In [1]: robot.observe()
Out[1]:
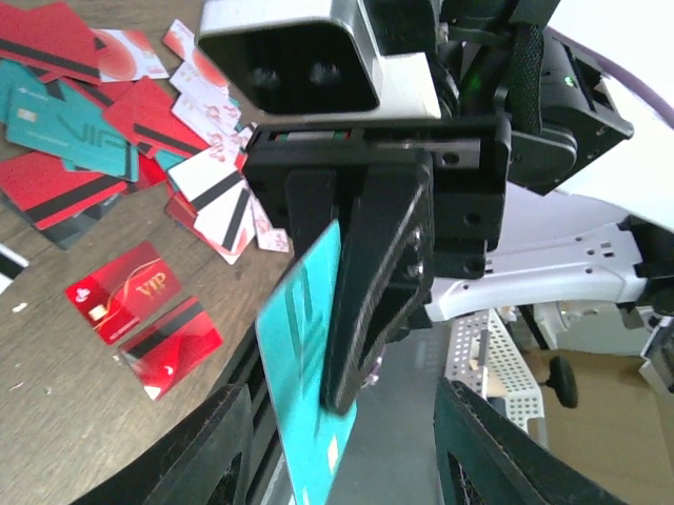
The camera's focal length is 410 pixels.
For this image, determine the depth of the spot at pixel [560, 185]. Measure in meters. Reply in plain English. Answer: From the lens, the spot at pixel [560, 185] is about 0.248 m away.
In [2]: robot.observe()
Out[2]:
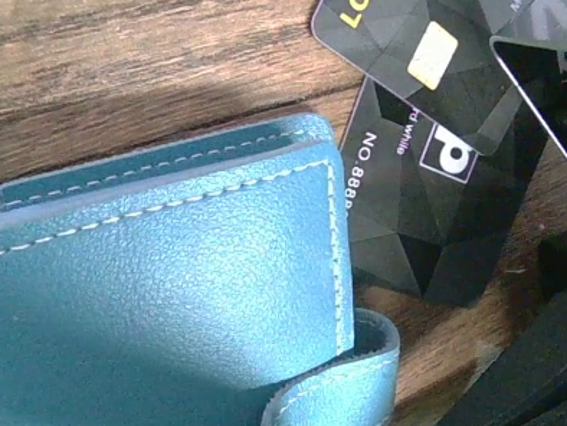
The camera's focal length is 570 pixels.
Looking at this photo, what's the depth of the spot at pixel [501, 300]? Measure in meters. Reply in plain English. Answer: Looking through the camera, the spot at pixel [501, 300] is about 0.145 m away.
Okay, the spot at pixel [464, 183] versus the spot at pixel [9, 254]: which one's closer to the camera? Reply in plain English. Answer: In this photo, of the spot at pixel [464, 183] and the spot at pixel [9, 254], the one closer to the camera is the spot at pixel [9, 254].
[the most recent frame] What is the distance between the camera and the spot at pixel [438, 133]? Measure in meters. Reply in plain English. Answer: The range from the camera to the spot at pixel [438, 133] is 0.123 m.
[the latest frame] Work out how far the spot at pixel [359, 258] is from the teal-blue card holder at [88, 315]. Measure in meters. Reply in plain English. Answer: The distance separating the spot at pixel [359, 258] and the teal-blue card holder at [88, 315] is roughly 0.063 m.
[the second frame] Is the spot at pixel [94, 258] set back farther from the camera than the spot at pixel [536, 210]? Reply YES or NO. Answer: NO
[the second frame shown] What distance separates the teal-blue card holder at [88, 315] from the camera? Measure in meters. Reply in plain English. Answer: Along the camera's viewing axis, the teal-blue card holder at [88, 315] is 0.075 m out.
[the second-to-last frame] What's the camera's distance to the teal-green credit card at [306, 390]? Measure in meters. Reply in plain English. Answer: The teal-green credit card at [306, 390] appears at a camera distance of 0.114 m.
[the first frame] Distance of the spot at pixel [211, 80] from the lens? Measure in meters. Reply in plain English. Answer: The distance between the camera and the spot at pixel [211, 80] comes out to 0.497 m.
